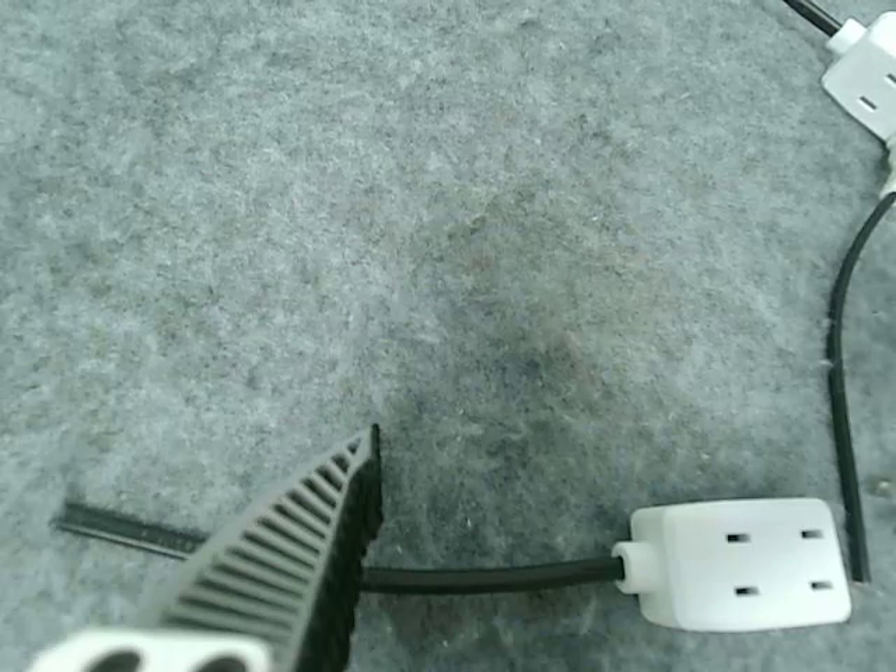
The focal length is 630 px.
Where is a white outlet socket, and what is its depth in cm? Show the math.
Location: (735, 563)
Endpoints: (625, 574), (841, 558)
Size in pixels = √((841 - 625)² + (574 - 558)²) = 217 px
True size ≈ 5.6 cm
Distance from the camera = focal length · true size / size in pixels = 630 · 5.6 / 217 = 16.3 cm
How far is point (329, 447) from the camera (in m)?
0.153
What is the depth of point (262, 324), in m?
0.160
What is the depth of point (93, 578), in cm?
13.4
